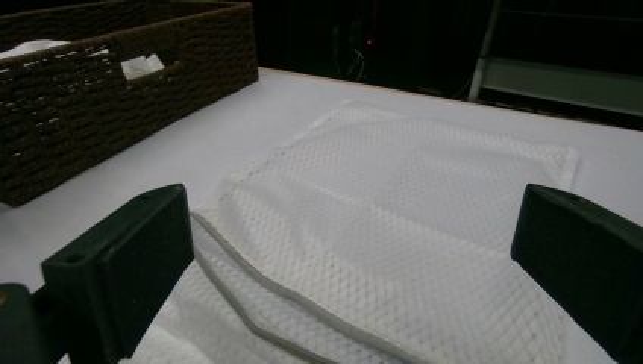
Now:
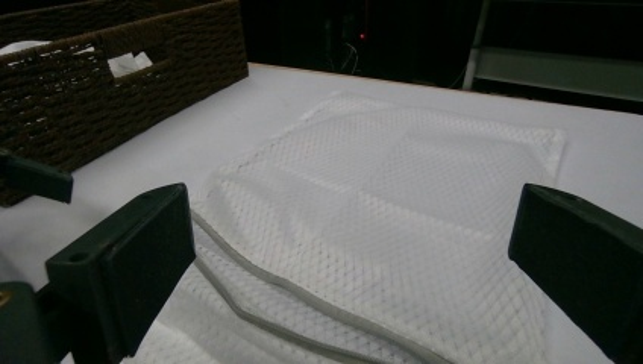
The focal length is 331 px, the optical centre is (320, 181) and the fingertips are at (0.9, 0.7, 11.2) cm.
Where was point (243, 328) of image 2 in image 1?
[256, 344]
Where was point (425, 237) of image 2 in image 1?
[438, 253]
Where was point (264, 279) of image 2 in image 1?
[275, 292]
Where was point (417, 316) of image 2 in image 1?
[432, 336]
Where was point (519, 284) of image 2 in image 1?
[536, 307]
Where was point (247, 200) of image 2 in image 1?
[258, 210]
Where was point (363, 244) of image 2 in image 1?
[375, 259]
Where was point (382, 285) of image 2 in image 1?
[396, 303]
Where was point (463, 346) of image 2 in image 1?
out of view
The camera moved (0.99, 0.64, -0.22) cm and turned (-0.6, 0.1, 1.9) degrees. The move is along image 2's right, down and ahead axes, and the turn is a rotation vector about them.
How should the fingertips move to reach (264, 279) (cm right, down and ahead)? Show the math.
In image 1: (275, 292)
Lens distortion: small
With the camera's turn undone = (275, 292) rotated by (0.6, -0.1, -1.9) degrees = (278, 290)
Disparity in x = 278 − 264 = 14 px
Pixels from centre = 278 − 320 = -42 px
Depth = (focal length × move right − pixels from centre × move ahead) ÷ disparity = (331 × 0.99 − (-42) × (-0.22)) ÷ 14 = (327.69 − 9.24) ÷ 14 = 318.45 ÷ 14 = 22.7 cm
Right of the camera = (x − centre x) × depth ÷ focal length = (264 − 320) × 22.7 ÷ 331 = -3.8 cm
Down from the camera = (y − centre y) × depth ÷ focal length = (279 − 181) × 22.7 ÷ 331 = 6.7 cm
From the fingertips = (right, down, depth) − fingertips = (-3.8, 6.7, 22.7) − (0.9, 0.7, 11.2) = (-4.7, 6.0, 11.5) cm
Between the fingers? no
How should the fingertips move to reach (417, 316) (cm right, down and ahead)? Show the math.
In image 1: (432, 336)
Lens distortion: small
With the camera's turn undone = (432, 336) rotated by (0.6, -0.1, -1.9) degrees = (436, 328)
Disparity in x = 436 − 417 = 19 px
Pixels from centre = 436 − 320 = 116 px
Depth = (focal length × move right − pixels from centre × move ahead) ÷ disparity = (331 × 0.99 − 116 × (-0.22)) ÷ 19 = (327.69 − (-25.52)) ÷ 19 = 353.21 ÷ 19 = 18.6 cm
Right of the camera = (x − centre x) × depth ÷ focal length = (417 − 320) × 18.6 ÷ 331 = 5.5 cm
Down from the camera = (y − centre y) × depth ÷ focal length = (316 − 181) × 18.6 ÷ 331 = 7.6 cm
From the fingertips = (right, down, depth) − fingertips = (5.5, 7.6, 18.6) − (0.9, 0.7, 11.2) = (4.6, 6.9, 7.4) cm
Between the fingers? no
